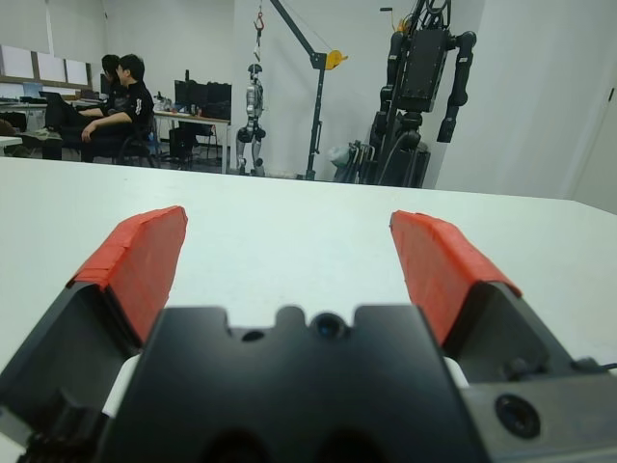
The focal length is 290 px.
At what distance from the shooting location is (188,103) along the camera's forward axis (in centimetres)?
335.5

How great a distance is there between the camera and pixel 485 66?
6.166 ft

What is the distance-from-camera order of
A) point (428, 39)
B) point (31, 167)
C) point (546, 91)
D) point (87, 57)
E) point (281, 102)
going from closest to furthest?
1. point (31, 167)
2. point (428, 39)
3. point (546, 91)
4. point (281, 102)
5. point (87, 57)

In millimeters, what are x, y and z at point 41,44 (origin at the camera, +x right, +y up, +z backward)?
(-2994, 2387, -3372)

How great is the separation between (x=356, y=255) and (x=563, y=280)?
0.878 feet

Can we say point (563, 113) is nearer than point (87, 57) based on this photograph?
Yes

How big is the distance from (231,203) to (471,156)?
7.200 ft

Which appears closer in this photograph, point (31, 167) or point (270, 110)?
point (31, 167)

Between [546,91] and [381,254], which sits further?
[546,91]

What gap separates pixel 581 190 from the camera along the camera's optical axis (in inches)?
81.09

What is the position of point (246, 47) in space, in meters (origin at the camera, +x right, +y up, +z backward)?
(-0.368, 1.639, -2.431)

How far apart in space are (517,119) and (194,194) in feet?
7.847

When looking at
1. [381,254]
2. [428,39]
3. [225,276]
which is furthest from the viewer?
[428,39]

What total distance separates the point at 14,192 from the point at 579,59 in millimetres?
2920

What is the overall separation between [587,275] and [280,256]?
0.425 m

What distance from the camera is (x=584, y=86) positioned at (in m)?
1.859

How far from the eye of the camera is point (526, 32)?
178.9cm

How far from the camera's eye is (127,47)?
368.7 centimetres

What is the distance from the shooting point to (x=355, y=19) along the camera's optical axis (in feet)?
7.752

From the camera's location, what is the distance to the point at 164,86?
3780 millimetres

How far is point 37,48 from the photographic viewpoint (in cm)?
333.5

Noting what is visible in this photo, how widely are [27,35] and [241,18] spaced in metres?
2.839

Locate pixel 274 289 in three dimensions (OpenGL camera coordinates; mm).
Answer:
(-14, -41, -254)
